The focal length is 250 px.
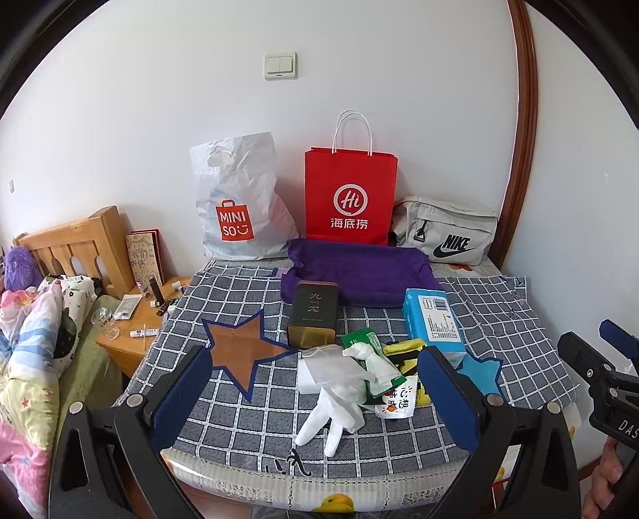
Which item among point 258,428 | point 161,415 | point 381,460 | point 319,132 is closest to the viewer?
point 161,415

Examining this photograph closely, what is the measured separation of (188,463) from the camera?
230 mm

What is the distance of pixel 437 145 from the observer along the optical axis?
1.953 feet

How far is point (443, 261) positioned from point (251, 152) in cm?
58.6

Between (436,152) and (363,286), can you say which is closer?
(363,286)

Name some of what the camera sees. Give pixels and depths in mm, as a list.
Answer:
- purple towel [360, 272]: 601 mm
- white glove [340, 395]: 297 mm
- white plastic bag [236, 208]: 513 mm
- dark tin [314, 313]: 400 mm
- red paper bag [350, 200]: 588 mm
- small white sachet [397, 401]: 297 mm

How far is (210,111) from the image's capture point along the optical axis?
54.2 cm

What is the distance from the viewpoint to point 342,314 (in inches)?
19.17

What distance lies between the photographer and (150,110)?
512 mm

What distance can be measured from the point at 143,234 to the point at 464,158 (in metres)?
1.130

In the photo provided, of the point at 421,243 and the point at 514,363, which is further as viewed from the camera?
the point at 421,243

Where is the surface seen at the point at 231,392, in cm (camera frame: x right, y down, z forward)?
(-13.0, 17.8, 33.6)

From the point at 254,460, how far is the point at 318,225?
55.0cm

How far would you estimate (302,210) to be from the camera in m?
0.726

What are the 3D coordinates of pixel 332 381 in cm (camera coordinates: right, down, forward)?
(2.2, 13.7, 30.5)

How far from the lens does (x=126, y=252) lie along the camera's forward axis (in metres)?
0.749

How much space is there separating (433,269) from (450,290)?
0.324 feet

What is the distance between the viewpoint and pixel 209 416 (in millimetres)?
296
